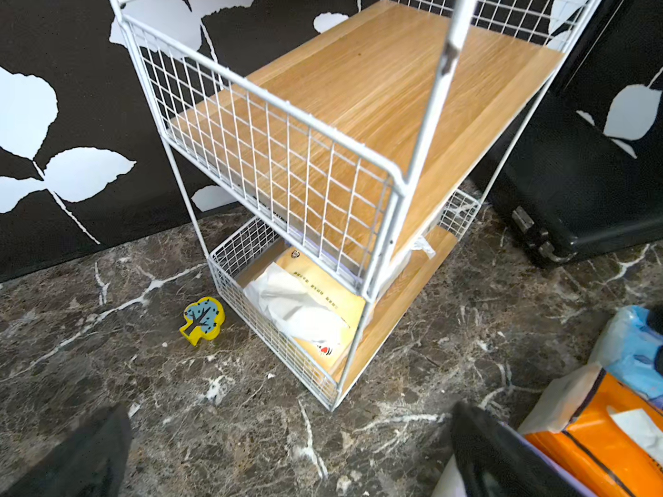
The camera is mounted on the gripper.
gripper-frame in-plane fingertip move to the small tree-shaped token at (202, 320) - Left by 0.115 metres / down by 0.174 metres.
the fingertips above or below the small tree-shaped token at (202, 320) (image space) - Below.
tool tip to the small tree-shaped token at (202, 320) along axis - 0.248 metres.
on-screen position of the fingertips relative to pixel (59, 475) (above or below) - Above.
